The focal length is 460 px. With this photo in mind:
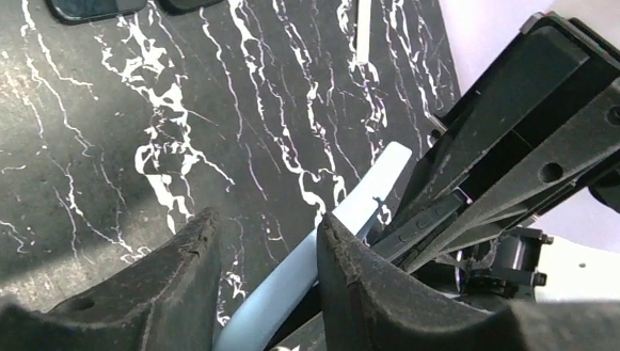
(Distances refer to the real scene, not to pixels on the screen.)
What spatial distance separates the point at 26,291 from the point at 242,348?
0.21 meters

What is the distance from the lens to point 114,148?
1.010 ft

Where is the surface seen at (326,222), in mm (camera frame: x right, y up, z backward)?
(4, -13, -128)

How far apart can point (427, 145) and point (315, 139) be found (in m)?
0.23

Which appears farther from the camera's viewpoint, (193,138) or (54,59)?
(193,138)

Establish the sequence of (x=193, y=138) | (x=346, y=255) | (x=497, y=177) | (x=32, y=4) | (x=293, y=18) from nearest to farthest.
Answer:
1. (x=346, y=255)
2. (x=497, y=177)
3. (x=32, y=4)
4. (x=193, y=138)
5. (x=293, y=18)

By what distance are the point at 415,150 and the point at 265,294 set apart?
50.4cm

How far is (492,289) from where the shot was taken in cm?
50.2

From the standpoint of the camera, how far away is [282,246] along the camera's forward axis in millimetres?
425

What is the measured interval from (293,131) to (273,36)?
0.299ft

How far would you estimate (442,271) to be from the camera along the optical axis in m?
0.54

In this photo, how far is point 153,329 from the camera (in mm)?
61

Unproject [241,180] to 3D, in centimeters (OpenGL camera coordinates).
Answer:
(-5.9, -0.4, -39.2)

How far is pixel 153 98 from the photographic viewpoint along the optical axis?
1.089 feet

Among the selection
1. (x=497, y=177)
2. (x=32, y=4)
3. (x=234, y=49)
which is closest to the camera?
(x=497, y=177)

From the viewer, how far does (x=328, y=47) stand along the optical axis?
19.19 inches

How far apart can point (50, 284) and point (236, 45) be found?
23.7 cm

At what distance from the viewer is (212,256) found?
11.2cm

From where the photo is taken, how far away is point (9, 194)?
259 mm

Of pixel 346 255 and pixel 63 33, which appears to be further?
pixel 63 33

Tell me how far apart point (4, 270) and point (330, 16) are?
1.255 feet

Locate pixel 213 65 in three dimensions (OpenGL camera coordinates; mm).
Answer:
(-80, 91, -374)

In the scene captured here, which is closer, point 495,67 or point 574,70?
point 574,70
